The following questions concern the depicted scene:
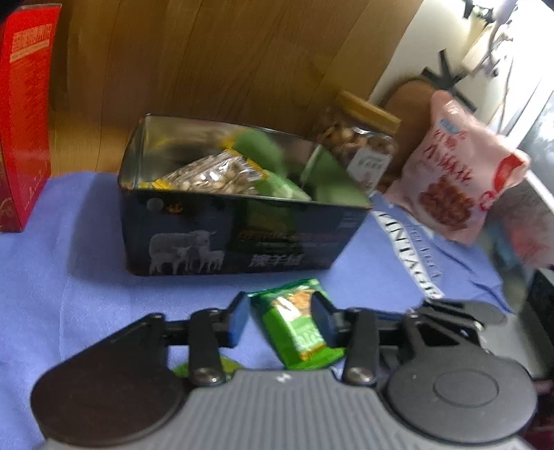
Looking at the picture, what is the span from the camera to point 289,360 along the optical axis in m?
0.17

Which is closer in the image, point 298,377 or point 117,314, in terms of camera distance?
point 298,377

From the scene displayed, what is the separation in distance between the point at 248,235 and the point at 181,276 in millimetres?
64

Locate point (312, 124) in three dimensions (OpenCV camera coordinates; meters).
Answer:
(0.042, -0.161, 0.339)

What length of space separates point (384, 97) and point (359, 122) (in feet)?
0.42

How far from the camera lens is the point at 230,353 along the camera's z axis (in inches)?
6.47

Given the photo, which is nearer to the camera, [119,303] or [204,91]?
[119,303]

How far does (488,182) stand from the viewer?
33.4cm

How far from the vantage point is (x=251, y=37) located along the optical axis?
0.702 ft

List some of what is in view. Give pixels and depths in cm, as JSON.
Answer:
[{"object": "blue cloth", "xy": [69, 242], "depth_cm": 15.9}, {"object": "green packet", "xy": [294, 332], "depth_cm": 16.9}]

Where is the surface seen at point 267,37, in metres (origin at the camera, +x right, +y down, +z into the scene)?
(-0.016, -0.218, 0.219)

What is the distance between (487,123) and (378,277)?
545mm

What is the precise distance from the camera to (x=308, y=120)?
33.4 cm

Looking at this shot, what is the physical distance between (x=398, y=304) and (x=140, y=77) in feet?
1.24

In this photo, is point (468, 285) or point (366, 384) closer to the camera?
point (366, 384)

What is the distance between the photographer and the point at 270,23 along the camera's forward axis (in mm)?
205

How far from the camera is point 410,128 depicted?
0.37m

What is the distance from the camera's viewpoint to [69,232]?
164 mm
